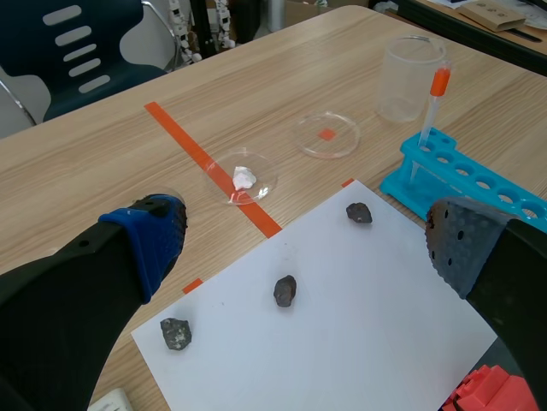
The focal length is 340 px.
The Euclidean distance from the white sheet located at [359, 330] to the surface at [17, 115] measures 65 inches.
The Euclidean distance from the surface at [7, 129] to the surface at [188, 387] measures 63 inches.
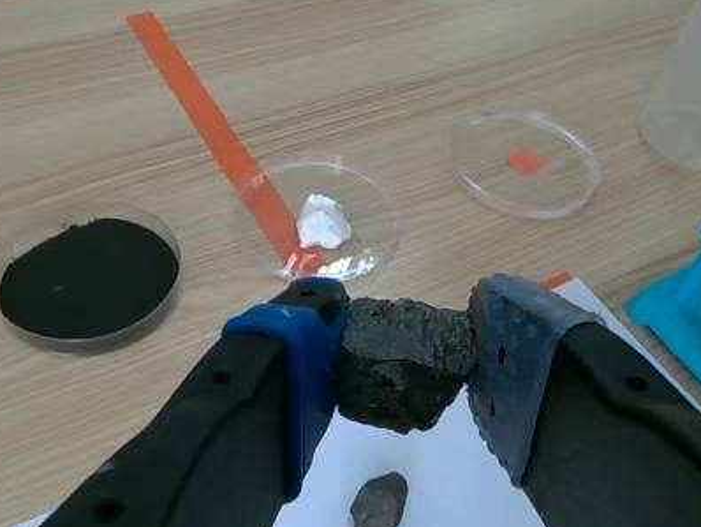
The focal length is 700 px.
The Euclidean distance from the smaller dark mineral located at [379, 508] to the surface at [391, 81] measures 12 inches.
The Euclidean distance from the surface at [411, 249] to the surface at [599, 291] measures 4 inches.
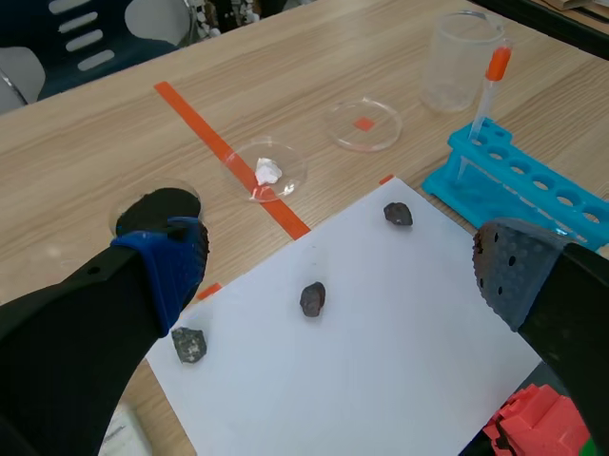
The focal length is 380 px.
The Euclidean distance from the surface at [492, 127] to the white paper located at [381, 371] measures 9 inches.
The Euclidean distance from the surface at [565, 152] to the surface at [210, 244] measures 16 inches.
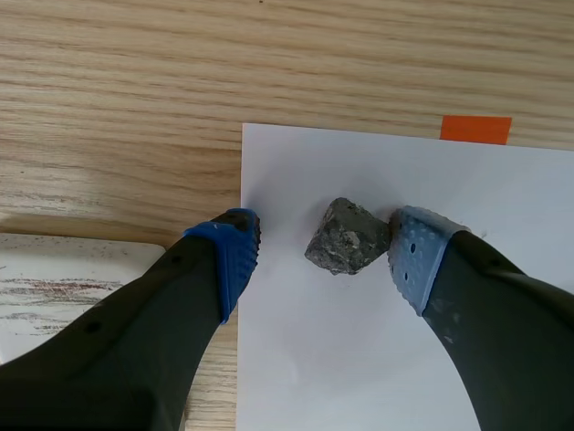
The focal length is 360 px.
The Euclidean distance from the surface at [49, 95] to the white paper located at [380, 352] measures 6 inches.
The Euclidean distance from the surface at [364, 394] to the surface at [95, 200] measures 5 inches.
